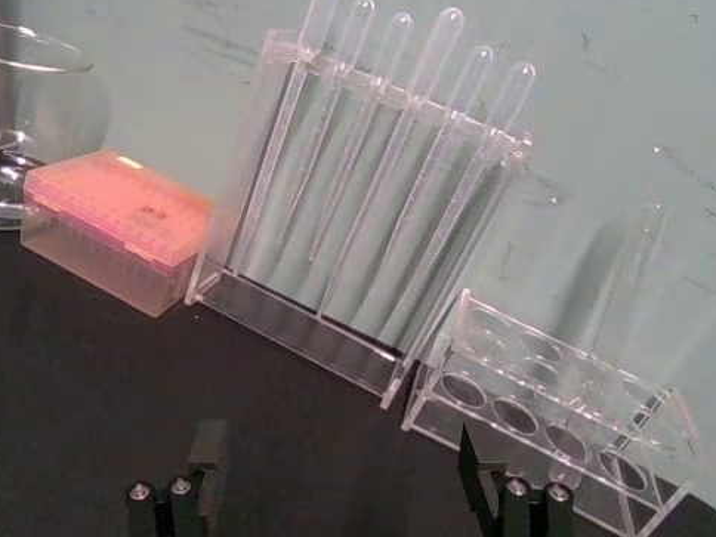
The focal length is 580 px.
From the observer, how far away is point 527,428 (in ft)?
1.234

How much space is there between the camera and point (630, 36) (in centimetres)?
33.3

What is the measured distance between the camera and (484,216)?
373mm

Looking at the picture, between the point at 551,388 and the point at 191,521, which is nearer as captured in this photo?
the point at 191,521

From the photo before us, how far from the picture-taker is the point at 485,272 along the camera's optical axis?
0.409 metres

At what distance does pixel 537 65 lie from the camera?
1.151ft

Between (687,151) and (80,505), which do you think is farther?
(687,151)

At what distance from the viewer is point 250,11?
376 millimetres

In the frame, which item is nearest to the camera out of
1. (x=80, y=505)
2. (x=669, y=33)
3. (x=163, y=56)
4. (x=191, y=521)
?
(x=191, y=521)

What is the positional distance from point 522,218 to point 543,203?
16 millimetres

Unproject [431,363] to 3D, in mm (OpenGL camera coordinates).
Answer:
(51, -66, -417)

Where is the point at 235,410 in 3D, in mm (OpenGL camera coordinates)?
(-69, -80, -326)

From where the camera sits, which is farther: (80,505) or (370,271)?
(370,271)

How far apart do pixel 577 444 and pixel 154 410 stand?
263 millimetres

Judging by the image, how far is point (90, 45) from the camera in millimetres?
411

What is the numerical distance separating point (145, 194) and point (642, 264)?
33.1cm

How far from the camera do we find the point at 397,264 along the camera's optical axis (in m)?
0.417

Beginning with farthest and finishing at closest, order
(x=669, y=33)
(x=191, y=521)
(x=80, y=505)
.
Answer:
(x=669, y=33) → (x=80, y=505) → (x=191, y=521)

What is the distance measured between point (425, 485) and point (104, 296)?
0.747 ft

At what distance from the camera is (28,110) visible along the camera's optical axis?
34.5 cm

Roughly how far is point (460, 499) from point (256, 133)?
26.9 cm

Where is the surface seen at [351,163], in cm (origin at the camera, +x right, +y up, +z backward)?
(-0.5, 7.2, -39.6)

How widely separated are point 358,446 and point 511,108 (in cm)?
22.2
